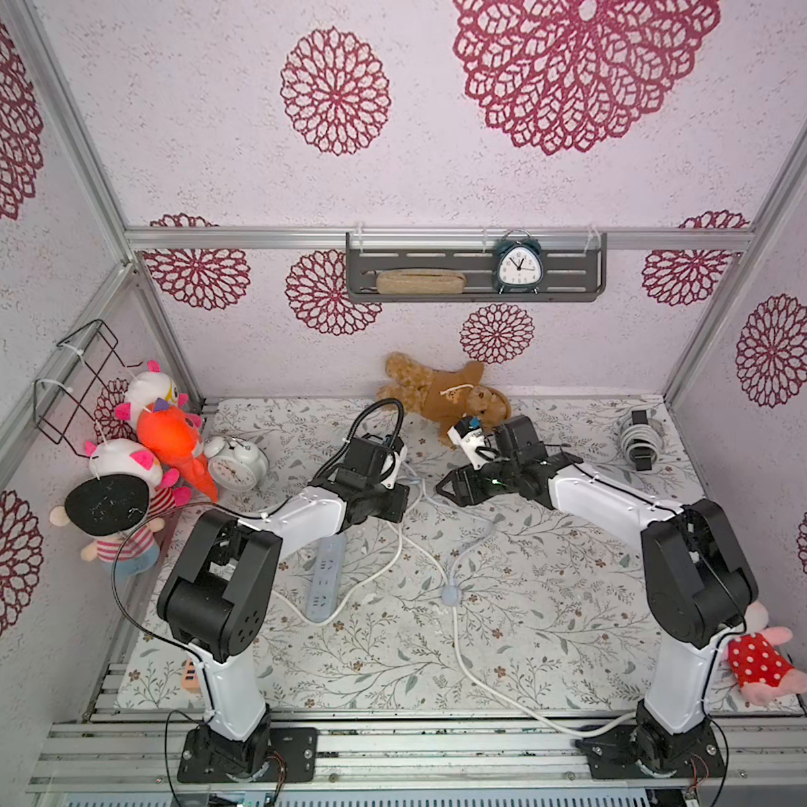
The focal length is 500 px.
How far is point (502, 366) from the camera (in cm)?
122.7
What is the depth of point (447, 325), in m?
1.13
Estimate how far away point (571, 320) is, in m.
1.12
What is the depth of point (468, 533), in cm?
100.6
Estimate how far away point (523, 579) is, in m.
0.94
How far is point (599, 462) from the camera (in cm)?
112.5
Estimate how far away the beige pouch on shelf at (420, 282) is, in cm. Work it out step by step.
Edges: (376, 282), (465, 282)
Actual size: about 16.1 cm
Size in pixels = 465 - 376 = 89 px
Distance = focal length * actual size / size in pixels = 500 * 16.1 / 89 = 90.4 cm
